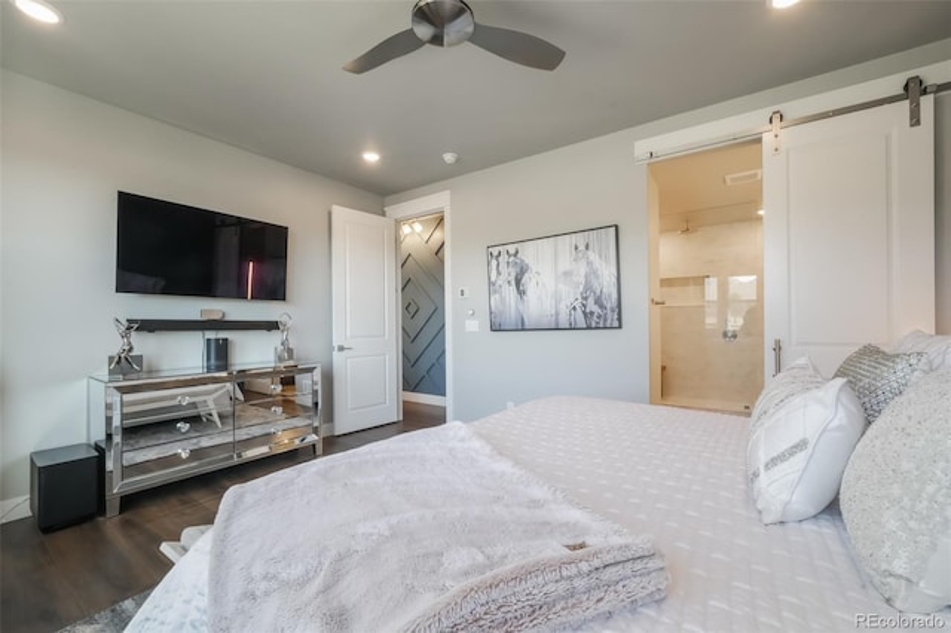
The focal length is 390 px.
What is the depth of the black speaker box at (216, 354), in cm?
300.4
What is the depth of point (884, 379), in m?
0.98
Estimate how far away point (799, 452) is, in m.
0.85
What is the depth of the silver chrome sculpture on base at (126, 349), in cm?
258.4
